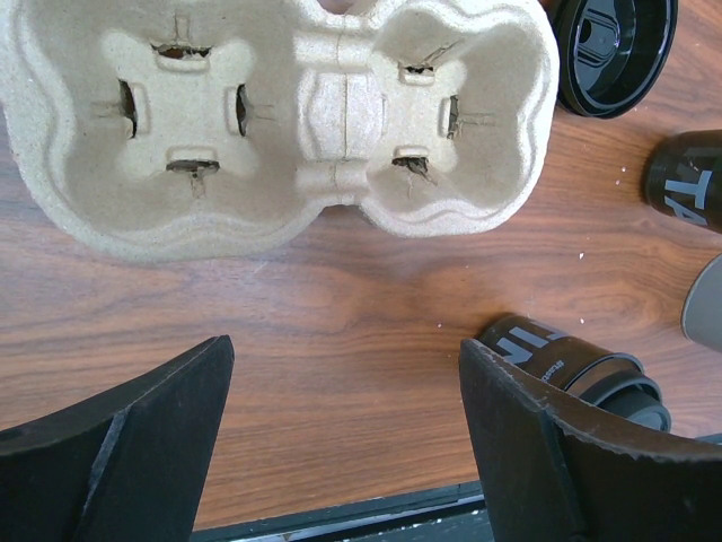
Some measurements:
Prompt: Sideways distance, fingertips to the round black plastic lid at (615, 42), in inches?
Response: Lining my fingers up with the round black plastic lid at (615, 42) takes a sideways move of 6.6 inches to the right.

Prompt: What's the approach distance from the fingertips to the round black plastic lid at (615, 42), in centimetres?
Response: The forward offset of the round black plastic lid at (615, 42) from the gripper's fingertips along the tool axis is 21.2 centimetres.

